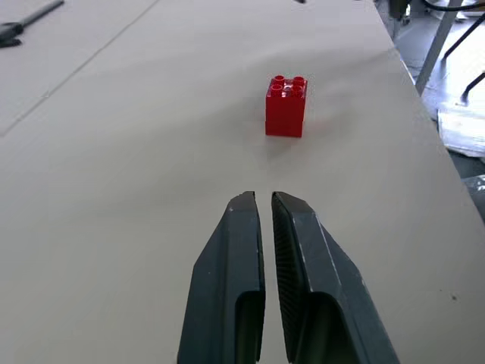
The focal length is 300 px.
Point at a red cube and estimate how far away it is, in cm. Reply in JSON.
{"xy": [286, 105], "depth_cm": 24.4}
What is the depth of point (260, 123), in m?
0.282
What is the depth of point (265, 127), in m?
0.262
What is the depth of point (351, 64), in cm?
35.5
